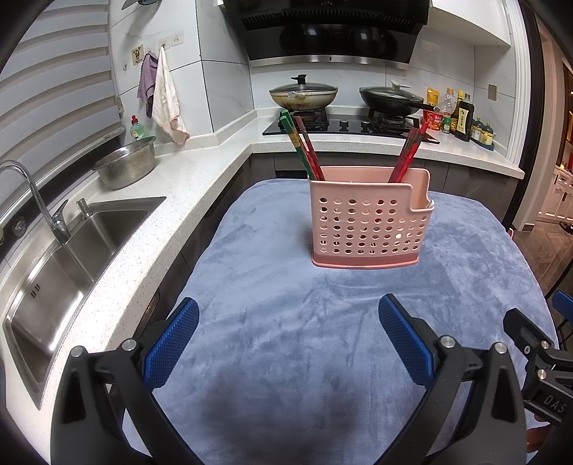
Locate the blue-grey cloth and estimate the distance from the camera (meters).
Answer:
(287, 322), 0.272 meters

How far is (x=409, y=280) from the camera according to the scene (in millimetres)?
299

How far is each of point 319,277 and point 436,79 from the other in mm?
1409

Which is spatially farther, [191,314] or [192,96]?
[192,96]

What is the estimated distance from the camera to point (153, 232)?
376 mm

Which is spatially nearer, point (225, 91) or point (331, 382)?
point (331, 382)

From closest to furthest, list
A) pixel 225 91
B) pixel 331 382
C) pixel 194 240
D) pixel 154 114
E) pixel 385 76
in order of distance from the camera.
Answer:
1. pixel 331 382
2. pixel 194 240
3. pixel 154 114
4. pixel 225 91
5. pixel 385 76

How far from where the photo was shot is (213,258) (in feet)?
1.279

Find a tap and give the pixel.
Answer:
(44,211)

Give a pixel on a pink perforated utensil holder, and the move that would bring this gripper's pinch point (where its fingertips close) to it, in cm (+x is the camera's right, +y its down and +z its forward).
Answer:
(369, 224), offset (11.3, -4.6, 15.6)

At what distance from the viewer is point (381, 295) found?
28.7cm

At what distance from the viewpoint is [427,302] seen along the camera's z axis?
26.1 centimetres

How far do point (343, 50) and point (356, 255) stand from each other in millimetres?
1122

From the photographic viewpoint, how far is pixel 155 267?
317mm

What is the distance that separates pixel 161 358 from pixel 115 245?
0.737 metres

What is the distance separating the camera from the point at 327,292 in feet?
1.006

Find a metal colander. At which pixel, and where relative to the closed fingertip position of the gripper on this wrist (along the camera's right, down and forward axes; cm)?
(127, 163), offset (-51.6, -25.8, 42.1)

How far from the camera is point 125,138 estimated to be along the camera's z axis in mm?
773

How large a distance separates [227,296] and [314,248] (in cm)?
15.1

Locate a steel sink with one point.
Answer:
(64, 261)

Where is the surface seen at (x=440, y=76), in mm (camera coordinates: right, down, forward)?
(933, -946, 828)

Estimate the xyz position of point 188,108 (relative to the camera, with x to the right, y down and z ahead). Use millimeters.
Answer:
(-376, -473, 686)
